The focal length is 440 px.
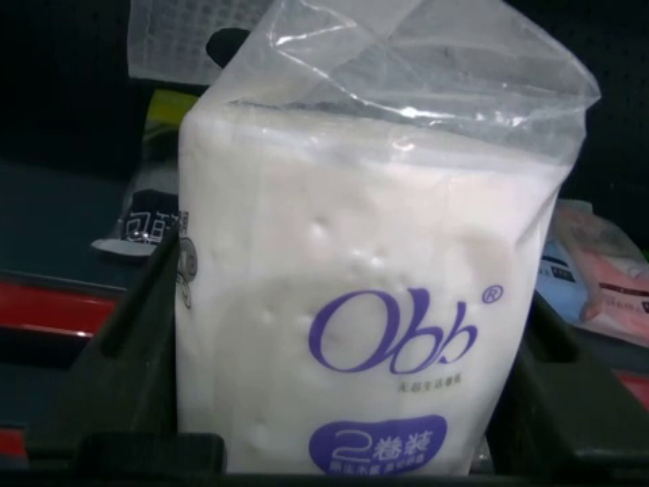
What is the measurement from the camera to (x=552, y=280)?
1.564 feet

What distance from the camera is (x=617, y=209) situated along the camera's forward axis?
0.718 m

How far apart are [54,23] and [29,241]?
266 millimetres

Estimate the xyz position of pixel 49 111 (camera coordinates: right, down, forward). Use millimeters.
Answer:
(-301, -144, 453)

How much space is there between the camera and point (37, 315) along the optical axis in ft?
1.128

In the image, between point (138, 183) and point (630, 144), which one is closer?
point (138, 183)

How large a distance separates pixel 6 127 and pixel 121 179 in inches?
5.18

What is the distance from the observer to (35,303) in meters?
0.340

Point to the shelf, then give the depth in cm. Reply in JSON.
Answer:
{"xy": [3, 203], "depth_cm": 37.2}

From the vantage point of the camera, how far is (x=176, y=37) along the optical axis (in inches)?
19.04

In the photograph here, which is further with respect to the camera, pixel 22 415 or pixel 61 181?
pixel 22 415

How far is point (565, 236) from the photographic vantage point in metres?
0.542

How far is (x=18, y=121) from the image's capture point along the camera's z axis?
0.430 meters

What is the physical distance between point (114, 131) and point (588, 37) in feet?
1.790

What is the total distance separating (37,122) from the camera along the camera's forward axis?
43.8cm

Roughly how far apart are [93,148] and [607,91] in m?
0.613

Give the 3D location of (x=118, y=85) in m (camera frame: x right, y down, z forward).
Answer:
(-0.250, -0.191, 0.510)

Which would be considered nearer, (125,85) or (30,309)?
(30,309)
